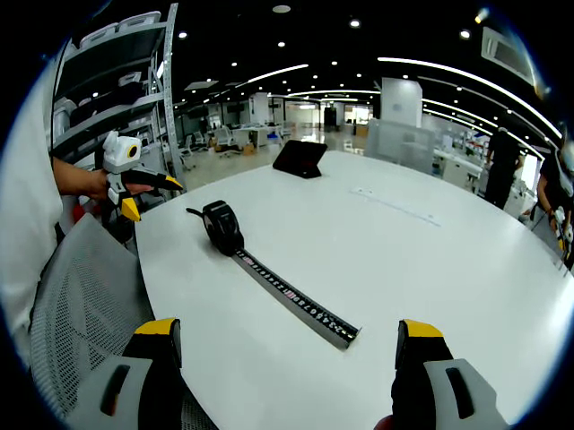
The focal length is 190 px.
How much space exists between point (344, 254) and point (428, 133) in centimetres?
106.5

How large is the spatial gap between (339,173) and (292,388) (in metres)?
0.655

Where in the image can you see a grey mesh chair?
(91, 313)

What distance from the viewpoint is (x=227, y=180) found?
0.657 meters

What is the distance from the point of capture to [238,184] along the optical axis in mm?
618

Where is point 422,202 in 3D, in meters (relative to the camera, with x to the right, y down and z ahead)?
(0.398, -0.076, 0.466)

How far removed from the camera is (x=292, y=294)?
9.53 inches

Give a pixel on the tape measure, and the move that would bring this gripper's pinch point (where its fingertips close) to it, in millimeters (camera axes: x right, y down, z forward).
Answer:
(222,227), offset (-115, -64, 178)

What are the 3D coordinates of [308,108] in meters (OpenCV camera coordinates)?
(0.550, -3.606, 4.909)

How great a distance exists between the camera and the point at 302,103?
16.046 feet

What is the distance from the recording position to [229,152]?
426.7 cm

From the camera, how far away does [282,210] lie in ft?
1.467

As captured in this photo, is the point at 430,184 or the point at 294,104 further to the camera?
the point at 294,104

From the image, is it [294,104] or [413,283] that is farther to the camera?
[294,104]

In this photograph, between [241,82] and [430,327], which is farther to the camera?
[241,82]

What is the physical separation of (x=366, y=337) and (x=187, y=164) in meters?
4.827

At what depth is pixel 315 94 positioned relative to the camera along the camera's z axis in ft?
15.629

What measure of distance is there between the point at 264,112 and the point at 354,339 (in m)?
6.224

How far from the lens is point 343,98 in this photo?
15.161ft
